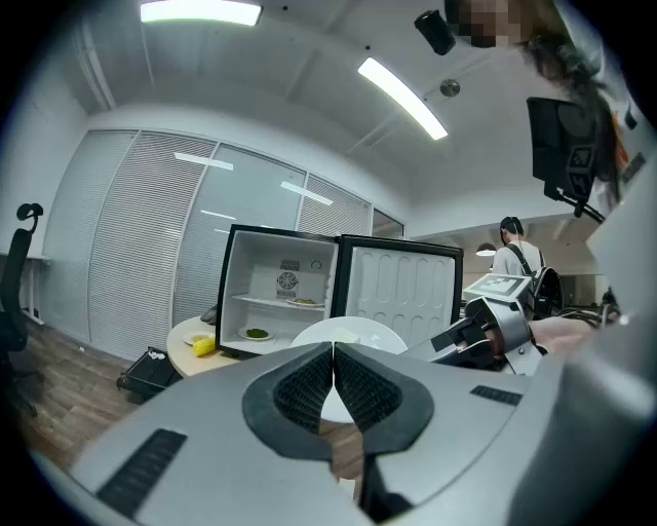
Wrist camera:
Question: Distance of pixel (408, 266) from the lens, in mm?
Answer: 455

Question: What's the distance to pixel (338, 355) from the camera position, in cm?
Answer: 9.6

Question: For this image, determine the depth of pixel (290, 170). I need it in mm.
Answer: 1731

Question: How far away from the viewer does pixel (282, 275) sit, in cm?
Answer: 69.6

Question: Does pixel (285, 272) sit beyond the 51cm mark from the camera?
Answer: Yes.

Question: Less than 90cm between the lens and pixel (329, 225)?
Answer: No.

